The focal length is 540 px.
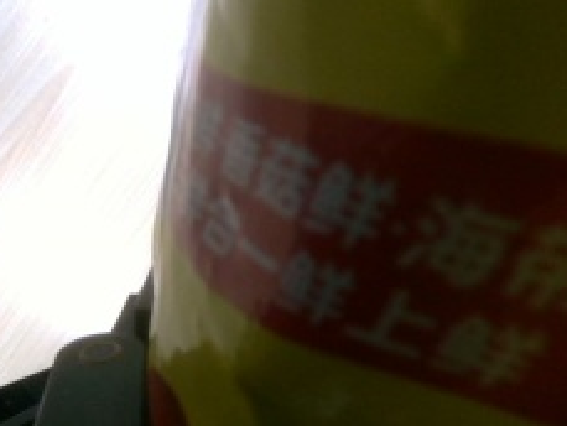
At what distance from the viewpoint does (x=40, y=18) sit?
20.2 centimetres

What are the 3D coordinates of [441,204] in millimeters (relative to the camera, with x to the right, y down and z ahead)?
(14, -1, 48)

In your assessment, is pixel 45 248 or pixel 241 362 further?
pixel 45 248

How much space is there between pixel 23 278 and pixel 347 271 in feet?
0.90

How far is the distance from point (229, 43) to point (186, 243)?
0.075ft

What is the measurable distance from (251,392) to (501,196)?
1.30 inches

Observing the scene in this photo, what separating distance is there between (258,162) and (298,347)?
0.064ft

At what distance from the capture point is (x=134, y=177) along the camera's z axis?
0.31 m

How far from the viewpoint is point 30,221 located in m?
0.26

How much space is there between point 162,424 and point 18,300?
0.26 metres

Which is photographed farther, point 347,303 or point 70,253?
point 70,253

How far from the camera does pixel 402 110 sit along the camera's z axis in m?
0.05

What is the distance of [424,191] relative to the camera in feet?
0.16

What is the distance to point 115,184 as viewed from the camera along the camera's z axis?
0.30m

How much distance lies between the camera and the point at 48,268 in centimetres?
29.3

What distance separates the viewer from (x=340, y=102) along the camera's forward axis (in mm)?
49

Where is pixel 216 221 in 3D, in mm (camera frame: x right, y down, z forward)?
(-7, 1, 58)

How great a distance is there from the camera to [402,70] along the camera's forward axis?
47 mm

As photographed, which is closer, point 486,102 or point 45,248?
point 486,102

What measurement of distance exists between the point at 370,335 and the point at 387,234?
11 mm

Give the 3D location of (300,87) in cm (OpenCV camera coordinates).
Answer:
(0.2, -1.2, 5.0)
